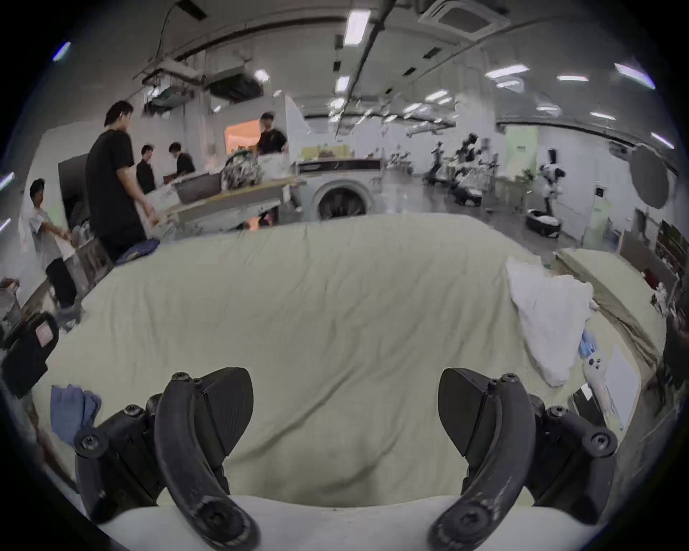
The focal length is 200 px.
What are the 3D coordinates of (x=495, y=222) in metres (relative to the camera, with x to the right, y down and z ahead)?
(2.513, -0.881, 2.733)

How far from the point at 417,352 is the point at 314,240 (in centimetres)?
51.1

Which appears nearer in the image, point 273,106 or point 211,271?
point 211,271

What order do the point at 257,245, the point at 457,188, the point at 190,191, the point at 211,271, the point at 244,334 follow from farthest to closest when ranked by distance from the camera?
1. the point at 457,188
2. the point at 190,191
3. the point at 257,245
4. the point at 211,271
5. the point at 244,334

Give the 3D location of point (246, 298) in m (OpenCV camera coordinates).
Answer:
(-0.227, 0.054, 0.438)

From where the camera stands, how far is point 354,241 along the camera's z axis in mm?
669

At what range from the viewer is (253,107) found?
416.3 centimetres

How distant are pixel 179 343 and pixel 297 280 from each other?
1.027 ft

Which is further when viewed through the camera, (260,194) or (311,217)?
(311,217)

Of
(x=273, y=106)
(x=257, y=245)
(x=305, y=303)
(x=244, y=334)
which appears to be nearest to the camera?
(x=244, y=334)

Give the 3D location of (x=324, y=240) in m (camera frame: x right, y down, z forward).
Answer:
(-0.067, -0.122, 0.688)

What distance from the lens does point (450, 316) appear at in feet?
1.19

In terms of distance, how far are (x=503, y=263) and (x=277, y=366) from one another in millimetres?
668

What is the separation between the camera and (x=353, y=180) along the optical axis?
1285 millimetres

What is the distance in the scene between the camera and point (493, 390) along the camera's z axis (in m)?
0.06

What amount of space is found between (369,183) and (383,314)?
3.829 ft

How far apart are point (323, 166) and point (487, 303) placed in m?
1.23

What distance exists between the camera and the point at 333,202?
138.2 centimetres

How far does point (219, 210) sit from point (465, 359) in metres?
1.65

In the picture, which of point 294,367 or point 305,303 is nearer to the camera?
point 294,367

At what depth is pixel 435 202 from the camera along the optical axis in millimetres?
3916

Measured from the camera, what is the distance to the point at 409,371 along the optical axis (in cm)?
28.1

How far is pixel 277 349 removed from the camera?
325 millimetres
